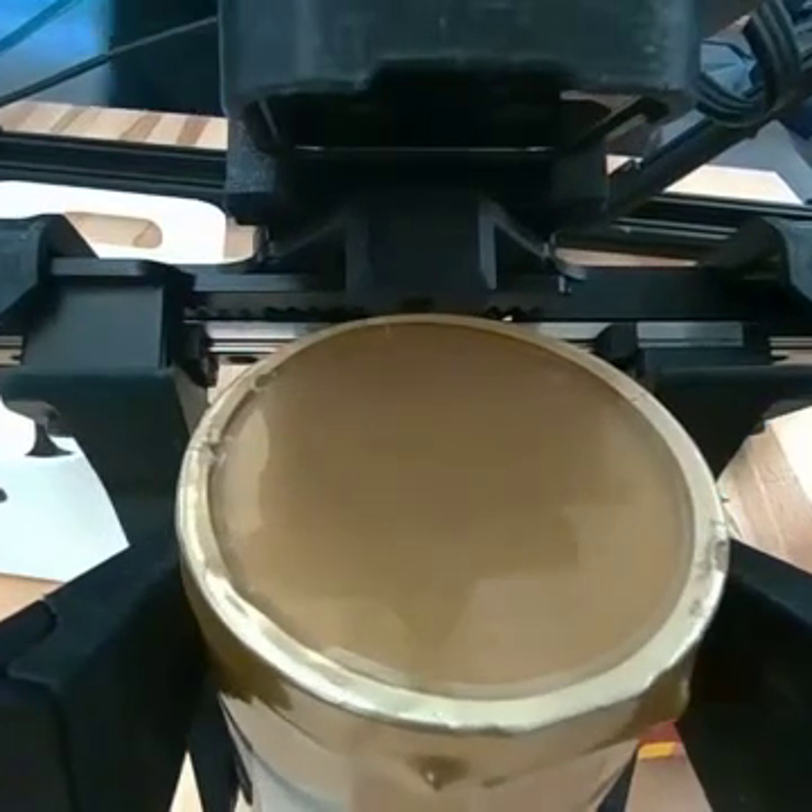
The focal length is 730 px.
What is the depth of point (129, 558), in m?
0.09
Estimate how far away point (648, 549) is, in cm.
8.0
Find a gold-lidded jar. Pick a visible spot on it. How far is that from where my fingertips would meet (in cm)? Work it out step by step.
Where the fingertips would meet: at (433, 540), depth ≈ 11.0 cm
Gold-lidded jar: at (447, 510), depth ≈ 8.4 cm
Forward = object depth − fingertip depth = 8.4 − 11.0 = -2.6 cm
Right of the fingertips ≈ -0.1 cm
Down from the fingertips ≈ -0.8 cm
Total distance = √(forward² + right² + down²) = √((-2.6)² + (-0.1)² + (-0.8)²) = 2.7 cm
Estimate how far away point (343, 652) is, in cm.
7.2
